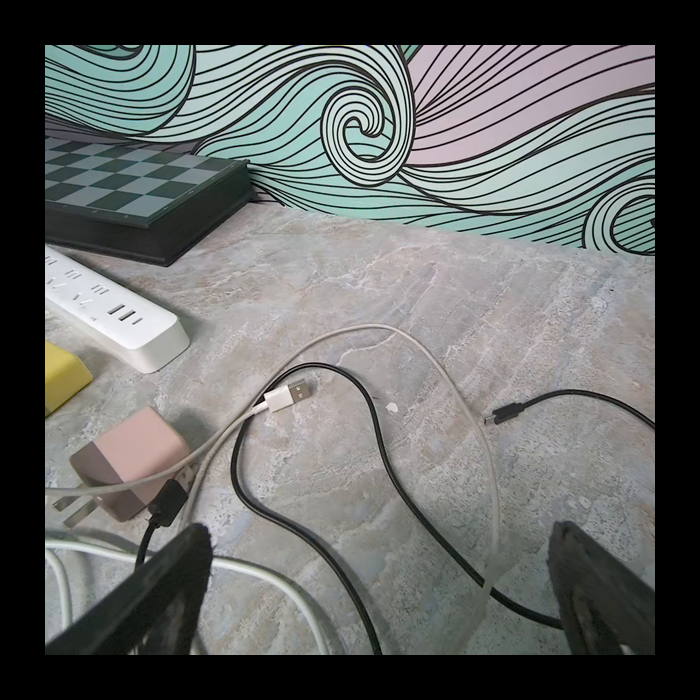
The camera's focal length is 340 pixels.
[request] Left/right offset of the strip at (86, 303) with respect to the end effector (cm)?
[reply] Left by 23.1 cm.
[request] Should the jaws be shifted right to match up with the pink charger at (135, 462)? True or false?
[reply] False.
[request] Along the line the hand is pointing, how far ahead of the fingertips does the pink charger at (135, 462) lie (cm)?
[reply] Approx. 7.5 cm.
